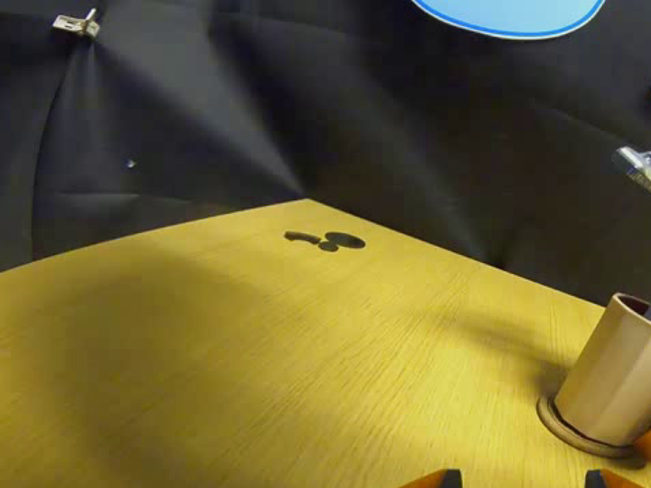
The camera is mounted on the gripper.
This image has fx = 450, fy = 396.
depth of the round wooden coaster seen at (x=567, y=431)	24.1 centimetres.
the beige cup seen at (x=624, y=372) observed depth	21.2 centimetres.
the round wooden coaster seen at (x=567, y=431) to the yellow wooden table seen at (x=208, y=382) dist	24.5 centimetres.
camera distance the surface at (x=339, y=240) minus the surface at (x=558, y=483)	37.2 centimetres.
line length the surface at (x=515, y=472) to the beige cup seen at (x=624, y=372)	10.2 centimetres.
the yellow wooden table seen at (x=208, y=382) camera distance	25.9 centimetres.
